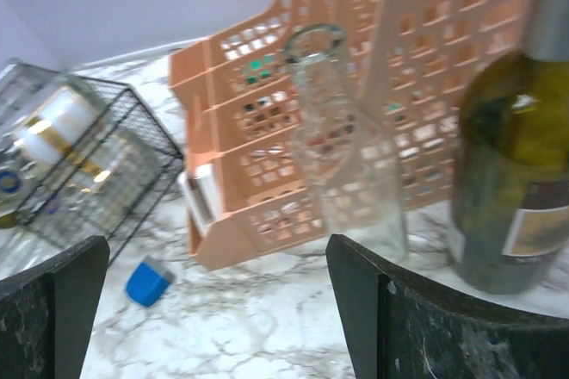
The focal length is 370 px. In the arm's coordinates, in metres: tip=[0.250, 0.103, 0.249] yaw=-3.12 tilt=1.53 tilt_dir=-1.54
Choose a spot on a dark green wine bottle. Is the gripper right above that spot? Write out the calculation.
Dark green wine bottle: at (522, 201)
Spot straight below the gripper: (334, 371)
Offset right in the picture ≈ 0.139 m
Offset up in the picture ≈ 0.044 m
Picture right, in the arm's axes = (cos(yaw), sin(yaw)) = (cos(-3.12), sin(-3.12)) = (-1.000, -0.022)
Picture up, in the arm's axes = (-sin(yaw), cos(yaw)) = (0.022, -1.000)
Move = offset right × picture right + offset up × picture up = 0.139 × (-1.000, -0.022) + 0.044 × (0.022, -1.000) = (-0.138, -0.047) m
New position = tip + move = (0.250, 0.103) + (-0.138, -0.047) = (0.112, 0.056) m
Length of the move = √((-0.138)² + (-0.047)²) = 0.146 m
Lined up (within 0.02 m)? 0.146 ≥ 0.02, so no
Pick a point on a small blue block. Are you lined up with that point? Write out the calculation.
Small blue block: at (150, 281)
Spot straight below the gripper: (334, 371)
Offset right in the picture ≈ -0.188 m
Offset up in the picture ≈ 0.109 m
Picture right, in the arm's axes = (cos(yaw), sin(yaw)) = (cos(-3.12), sin(-3.12)) = (-1.000, -0.022)
Picture up, in the arm's axes = (-sin(yaw), cos(yaw)) = (0.022, -1.000)
Move = offset right × picture right + offset up × picture up = -0.188 × (-1.000, -0.022) + 0.109 × (0.022, -1.000) = (0.190, -0.105) m
New position = tip + move = (0.250, 0.103) + (0.190, -0.105) = (0.440, -0.002) m
Length of the move = √(0.190² + (-0.105)²) = 0.217 m
Lined up (within 0.02 m)? 0.217 ≥ 0.02, so no
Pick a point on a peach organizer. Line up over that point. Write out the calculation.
Peach organizer: at (429, 33)
Spot straight below the gripper: (334, 371)
Offset right in the picture ≈ 0.120 m
Offset up in the picture ≈ 0.139 m
Picture right, in the arm's axes = (cos(yaw), sin(yaw)) = (cos(-3.12), sin(-3.12)) = (-1.000, -0.022)
Picture up, in the arm's axes = (-sin(yaw), cos(yaw)) = (0.022, -1.000)
Move = offset right × picture right + offset up × picture up = 0.120 × (-1.000, -0.022) + 0.139 × (0.022, -1.000) = (-0.117, -0.142) m
New position = tip + move = (0.250, 0.103) + (-0.117, -0.142) = (0.133, -0.039) m
Length of the move = √((-0.117)² + (-0.142)²) = 0.184 m
Lined up before moving (within 0.02 m)? 0.184 ≥ 0.02, so no
